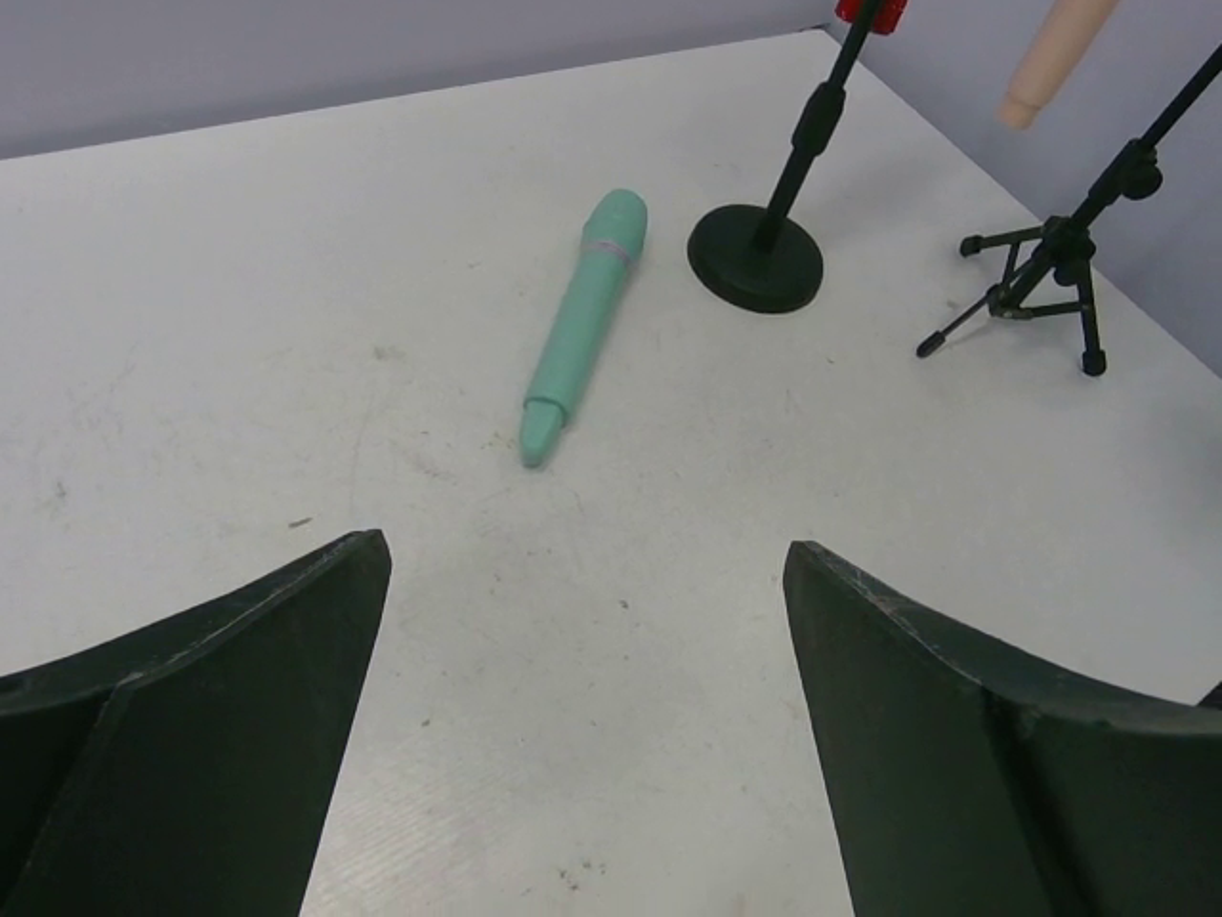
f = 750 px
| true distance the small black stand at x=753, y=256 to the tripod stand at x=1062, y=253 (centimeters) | 21.8 |
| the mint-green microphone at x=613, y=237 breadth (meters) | 0.032 |
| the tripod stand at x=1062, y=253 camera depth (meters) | 0.531 |
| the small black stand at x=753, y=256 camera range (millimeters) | 578 |
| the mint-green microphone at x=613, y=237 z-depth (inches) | 20.6 |
